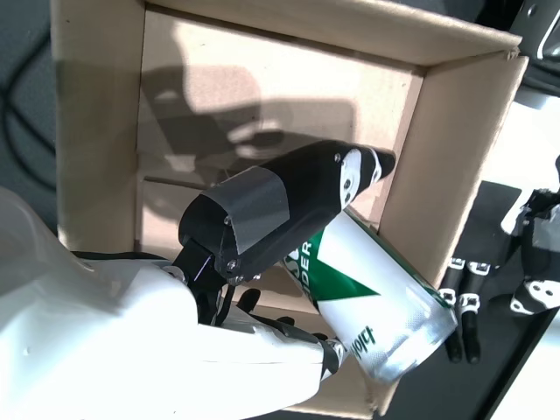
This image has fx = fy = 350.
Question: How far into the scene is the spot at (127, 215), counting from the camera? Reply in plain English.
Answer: About 25 cm.

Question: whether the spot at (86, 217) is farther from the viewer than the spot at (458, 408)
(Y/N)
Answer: N

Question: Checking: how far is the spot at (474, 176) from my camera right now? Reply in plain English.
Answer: It's 18 cm away.

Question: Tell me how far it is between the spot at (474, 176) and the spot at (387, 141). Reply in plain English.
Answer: I get 8 cm.

